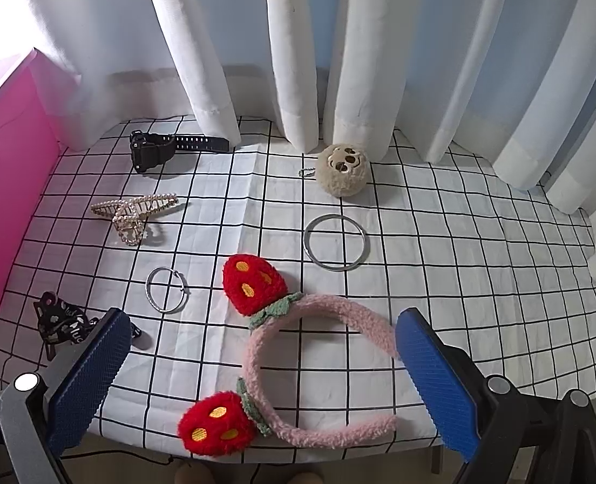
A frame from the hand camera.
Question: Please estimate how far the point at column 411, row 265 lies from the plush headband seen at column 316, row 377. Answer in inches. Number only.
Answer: 6.6

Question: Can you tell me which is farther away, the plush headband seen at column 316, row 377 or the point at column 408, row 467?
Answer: point at column 408, row 467

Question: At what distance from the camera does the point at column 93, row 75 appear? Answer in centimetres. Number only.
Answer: 36.3

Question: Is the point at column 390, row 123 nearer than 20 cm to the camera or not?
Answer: nope

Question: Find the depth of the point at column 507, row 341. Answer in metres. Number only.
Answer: 0.328

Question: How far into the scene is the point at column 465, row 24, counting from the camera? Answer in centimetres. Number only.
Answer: 27.9

